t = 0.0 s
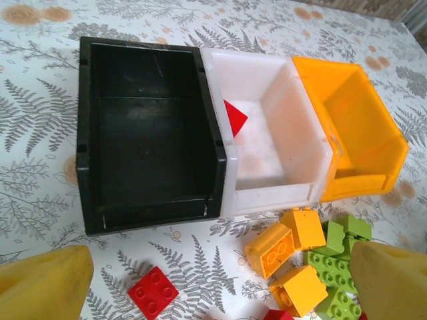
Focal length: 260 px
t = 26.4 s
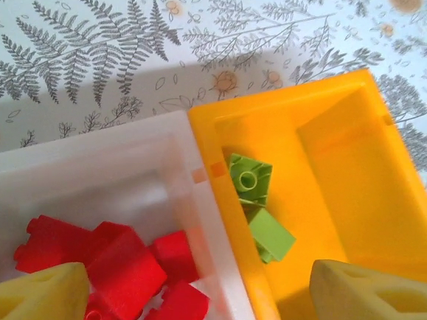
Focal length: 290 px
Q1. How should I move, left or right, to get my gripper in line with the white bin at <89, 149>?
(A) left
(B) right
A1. (A)

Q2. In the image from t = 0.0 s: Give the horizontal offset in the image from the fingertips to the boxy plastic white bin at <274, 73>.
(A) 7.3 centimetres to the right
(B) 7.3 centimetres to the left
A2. (A)

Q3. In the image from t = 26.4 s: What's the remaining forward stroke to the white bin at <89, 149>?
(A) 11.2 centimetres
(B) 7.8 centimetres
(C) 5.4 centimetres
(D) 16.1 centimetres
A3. (C)

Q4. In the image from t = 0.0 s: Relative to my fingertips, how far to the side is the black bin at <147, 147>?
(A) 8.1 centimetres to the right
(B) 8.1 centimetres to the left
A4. (B)

